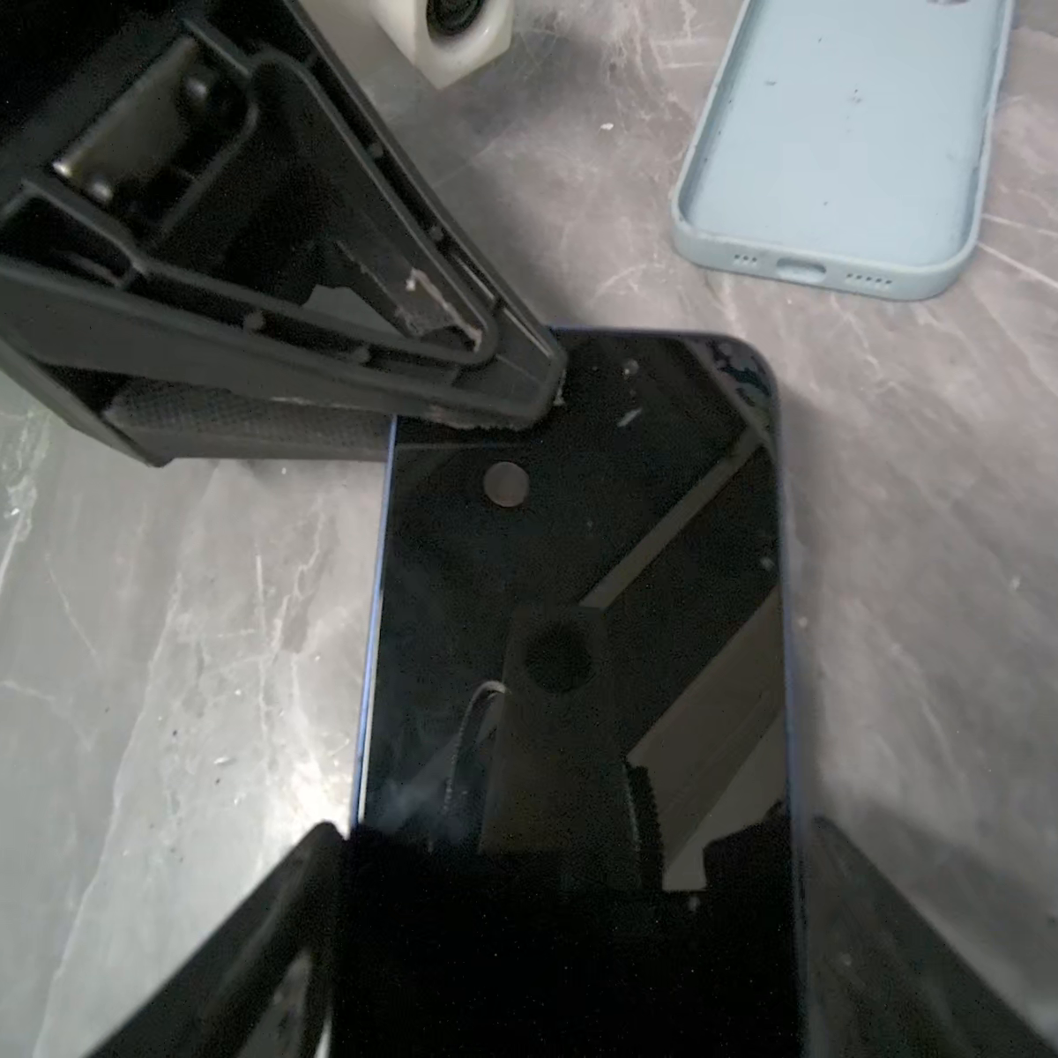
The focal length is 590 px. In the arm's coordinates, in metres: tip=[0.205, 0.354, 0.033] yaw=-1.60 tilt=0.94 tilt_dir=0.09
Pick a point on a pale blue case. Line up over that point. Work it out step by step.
Pale blue case: pixel (831, 185)
Going straight down, the gripper lands at: (558, 849)
Offset right in the image ≈ 0.075 m
Offset up in the image ≈ 0.151 m
Image right, in the arm's axes = (cos(yaw), sin(yaw)) = (cos(-1.60), sin(-1.60)) = (-0.029, -1.000)
Image up, in the arm's axes = (-sin(yaw), cos(yaw)) = (1.000, -0.029)
Move = offset right × image right + offset up × image up = 0.075 × (-0.029, -1.000) + 0.151 × (1.000, -0.029) = (0.149, -0.079) m
New position = tip + move = (0.205, 0.354) + (0.149, -0.079) = (0.354, 0.275) m
Length of the move = √(0.149² + (-0.079)²) = 0.169 m
Already lined up (within 0.02 m)? 0.169 ≥ 0.02, so no
